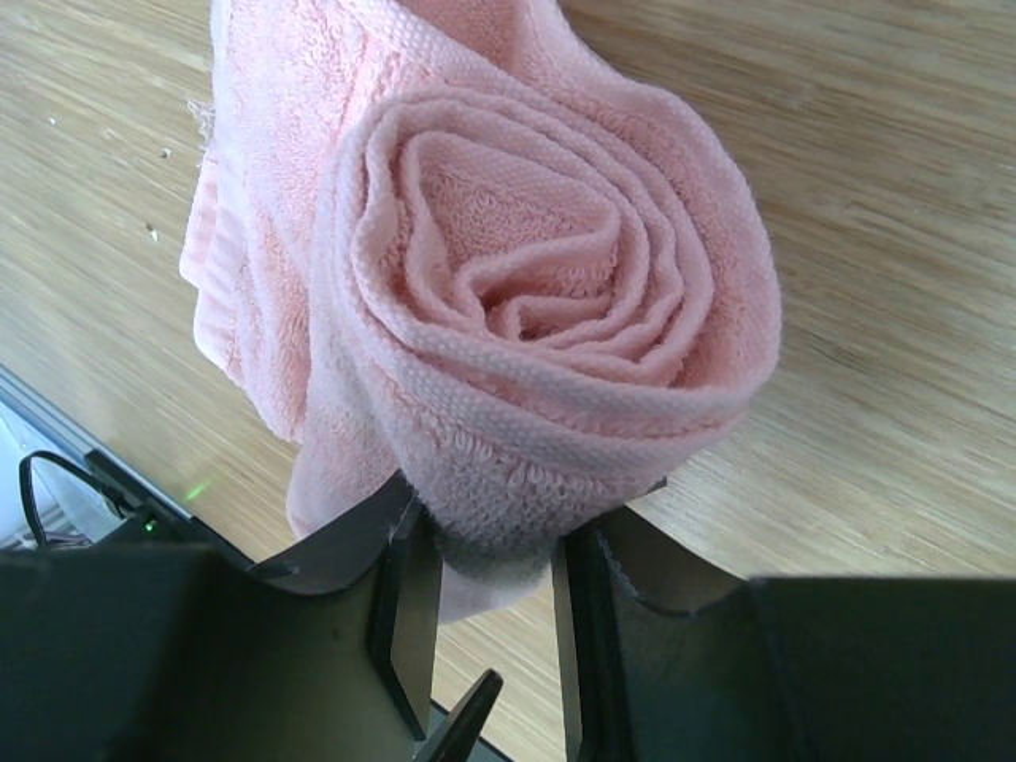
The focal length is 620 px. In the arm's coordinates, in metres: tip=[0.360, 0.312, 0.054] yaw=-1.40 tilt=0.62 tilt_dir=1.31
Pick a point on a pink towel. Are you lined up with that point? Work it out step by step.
Pink towel: at (478, 261)
Where the gripper would land if it went straight down: (575, 376)
Error right in the image ~ 0.009 m, ignoring height (the point only appears left of the landing spot because of the viewpoint)
Error up in the image ~ 0.060 m
Image right, in the arm's axes = (cos(yaw), sin(yaw)) = (cos(-1.40), sin(-1.40)) = (0.170, -0.985)
Image up, in the arm's axes = (-sin(yaw), cos(yaw)) = (0.985, 0.170)
Move = error right * image right + error up * image up = 0.009 * (0.170, -0.985) + 0.060 * (0.985, 0.170) = (0.061, 0.001) m
Goal = tip + move = (0.360, 0.312) + (0.061, 0.001) = (0.421, 0.313) m
Distance to move = sqrt(0.061**2 + 0.001**2) = 0.061 m
Lined up (within 0.02 m)? 0.061 >= 0.02, so no
